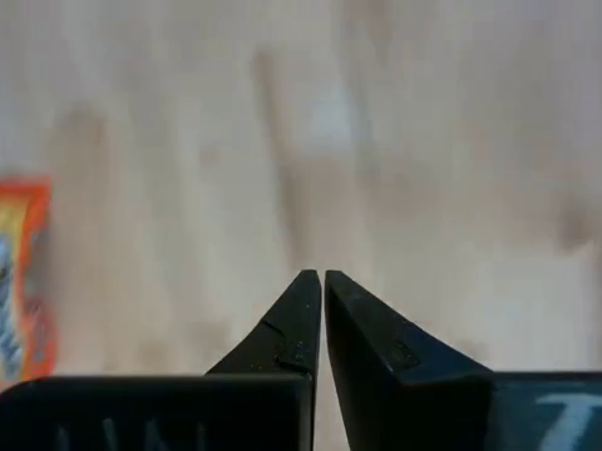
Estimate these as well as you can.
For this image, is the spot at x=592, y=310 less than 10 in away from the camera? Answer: Yes
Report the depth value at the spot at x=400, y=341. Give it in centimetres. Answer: 6.9 cm, roughly.
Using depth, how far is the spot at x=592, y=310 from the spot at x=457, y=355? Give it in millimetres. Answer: It's about 154 mm.
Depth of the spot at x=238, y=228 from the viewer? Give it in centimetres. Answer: The depth is 21.1 cm.
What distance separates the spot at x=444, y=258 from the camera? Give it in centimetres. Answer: The depth is 19.0 cm.
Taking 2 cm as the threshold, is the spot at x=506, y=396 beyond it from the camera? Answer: Yes
